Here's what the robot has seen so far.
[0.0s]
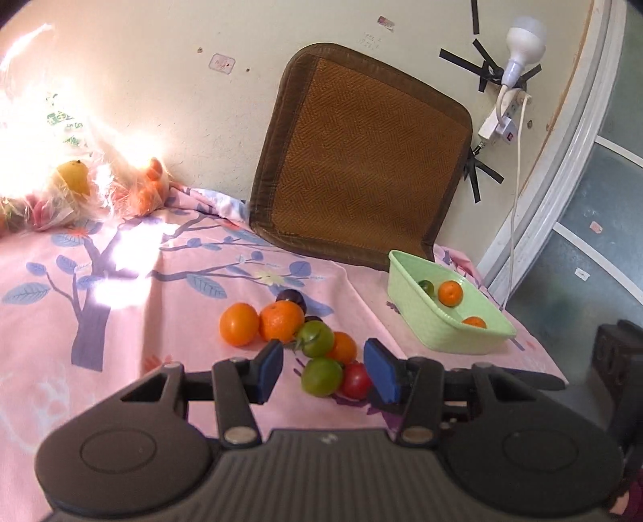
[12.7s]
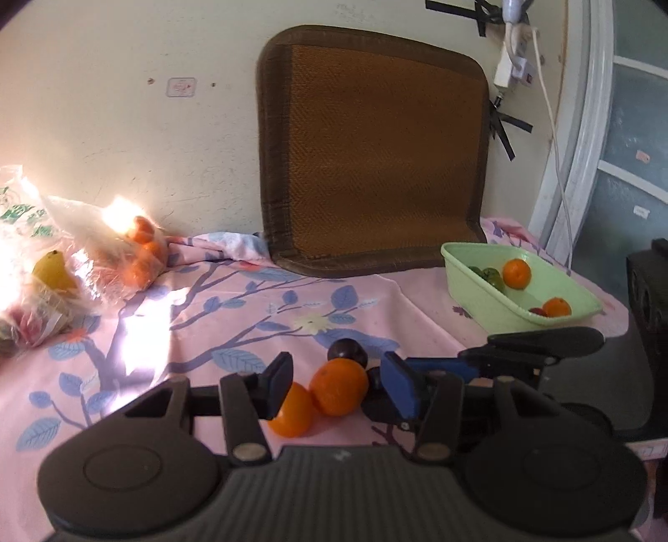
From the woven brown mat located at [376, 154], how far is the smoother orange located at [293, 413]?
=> Roughly 13.8in.
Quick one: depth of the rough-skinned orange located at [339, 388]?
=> Roughly 6.8in.
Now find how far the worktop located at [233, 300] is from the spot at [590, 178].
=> Roughly 28.6in.
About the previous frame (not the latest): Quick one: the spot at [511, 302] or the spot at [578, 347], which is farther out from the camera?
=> The spot at [511, 302].
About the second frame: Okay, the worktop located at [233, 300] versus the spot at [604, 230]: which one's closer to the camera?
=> The worktop located at [233, 300].
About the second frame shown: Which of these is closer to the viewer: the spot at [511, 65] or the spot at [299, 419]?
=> The spot at [299, 419].
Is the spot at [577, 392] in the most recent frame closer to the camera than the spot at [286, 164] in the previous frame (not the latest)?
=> Yes.
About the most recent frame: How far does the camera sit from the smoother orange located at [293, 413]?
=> Roughly 6.3in.
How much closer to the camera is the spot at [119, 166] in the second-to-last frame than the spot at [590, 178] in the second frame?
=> 9.6in.
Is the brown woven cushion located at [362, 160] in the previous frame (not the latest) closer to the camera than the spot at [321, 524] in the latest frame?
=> No.
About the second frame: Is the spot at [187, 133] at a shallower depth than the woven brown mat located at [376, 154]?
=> Yes.
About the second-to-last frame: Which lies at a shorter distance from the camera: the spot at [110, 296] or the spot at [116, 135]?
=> The spot at [110, 296].
